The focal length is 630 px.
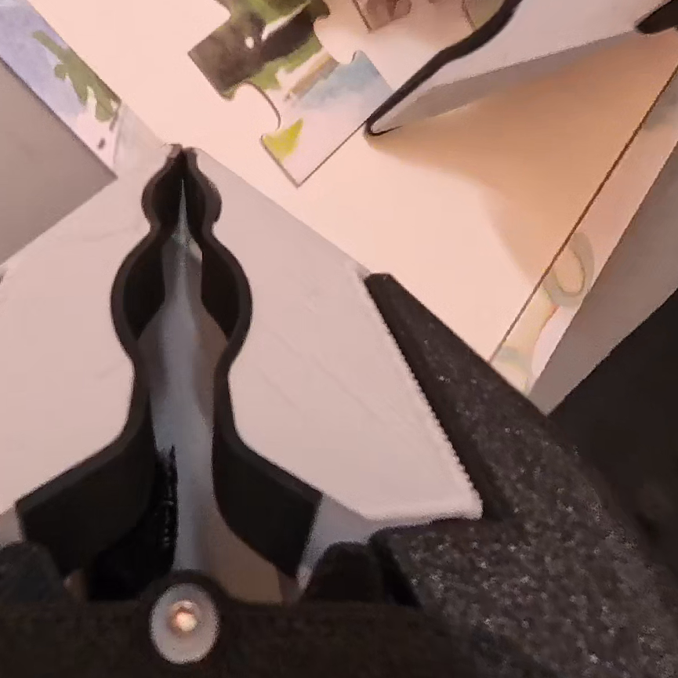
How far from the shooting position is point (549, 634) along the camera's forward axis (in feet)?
0.216

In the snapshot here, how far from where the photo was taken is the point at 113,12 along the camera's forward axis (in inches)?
5.58

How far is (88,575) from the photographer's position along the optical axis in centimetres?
14.4

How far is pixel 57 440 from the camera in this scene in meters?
0.069

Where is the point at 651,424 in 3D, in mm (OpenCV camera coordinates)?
(84, 20, 213)

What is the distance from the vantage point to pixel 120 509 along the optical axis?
7.3 cm

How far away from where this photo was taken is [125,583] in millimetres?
149

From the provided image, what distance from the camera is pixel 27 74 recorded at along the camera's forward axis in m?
0.131

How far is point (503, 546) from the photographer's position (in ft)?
0.234

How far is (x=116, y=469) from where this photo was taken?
0.227 feet

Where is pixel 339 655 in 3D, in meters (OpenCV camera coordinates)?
(-0.001, 0.024, 0.057)
